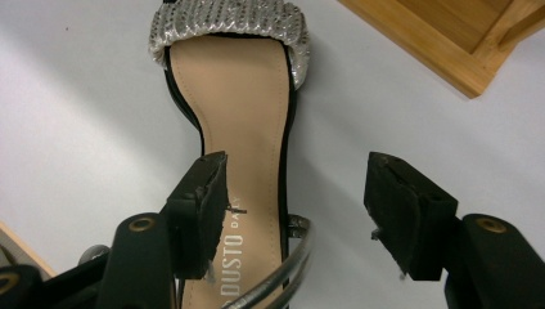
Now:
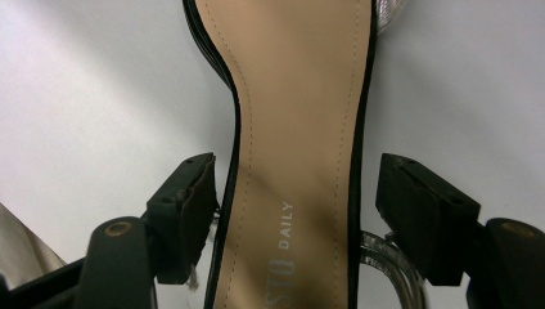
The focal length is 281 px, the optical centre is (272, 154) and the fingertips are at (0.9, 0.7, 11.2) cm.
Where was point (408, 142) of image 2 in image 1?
[330, 161]
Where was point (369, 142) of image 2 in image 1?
[301, 162]
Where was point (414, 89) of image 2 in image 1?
[328, 124]
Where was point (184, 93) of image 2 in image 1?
[166, 137]
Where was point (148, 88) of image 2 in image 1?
[139, 135]
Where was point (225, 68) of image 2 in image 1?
[193, 114]
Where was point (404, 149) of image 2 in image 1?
[327, 166]
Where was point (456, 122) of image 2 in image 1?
[362, 145]
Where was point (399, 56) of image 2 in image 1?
[315, 103]
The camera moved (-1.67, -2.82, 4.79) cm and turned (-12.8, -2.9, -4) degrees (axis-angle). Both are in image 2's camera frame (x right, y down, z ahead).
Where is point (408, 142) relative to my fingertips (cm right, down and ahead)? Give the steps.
In image 1: (330, 161)
Lens distortion: small
With the camera's turn undone = (330, 161) rotated by (12.8, 2.9, 4) degrees = (348, 102)
Disparity in x = 348 - 408 = -60 px
Pixels from centre = 348 - 272 = 76 px
Depth = (focal length * move right - pixels from centre * move ahead) / disparity = (281 * (-1.67) - 76 * 4.79) / (-60) = (-469.27 - 364.04) / (-60) = -833.31 / (-60) = 13.9 cm
Right of the camera = (x - centre x) * depth / focal length = (408 - 272) * 13.9 / 281 = 6.7 cm
Down from the camera = (y - centre y) * depth / focal length = (142 - 154) * 13.9 / 281 = -0.6 cm
Offset = (right, down, depth) - fingertips = (6.7, -0.6, 13.9) - (0.9, 0.7, 11.2) = (5.8, -1.3, 2.7) cm
Would the fingertips close on that exact spot? no
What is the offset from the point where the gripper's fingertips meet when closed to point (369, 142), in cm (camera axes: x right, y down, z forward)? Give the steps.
In image 1: (301, 162)
Lens distortion: small
With the camera's turn undone = (301, 162) rotated by (12.8, 2.9, 4) degrees = (318, 101)
Disparity in x = 318 - 369 = -51 px
Pixels from centre = 318 - 272 = 46 px
Depth = (focal length * move right - pixels from centre * move ahead) / disparity = (281 * (-1.67) - 46 * 4.79) / (-51) = (-469.27 - 220.34) / (-51) = -689.61 / (-51) = 13.5 cm
Right of the camera = (x - centre x) * depth / focal length = (369 - 272) * 13.5 / 281 = 4.7 cm
Down from the camera = (y - centre y) * depth / focal length = (142 - 154) * 13.5 / 281 = -0.6 cm
Offset = (right, down, depth) - fingertips = (4.7, -0.6, 13.5) - (0.9, 0.7, 11.2) = (3.8, -1.3, 2.3) cm
Would the fingertips close on that exact spot? no
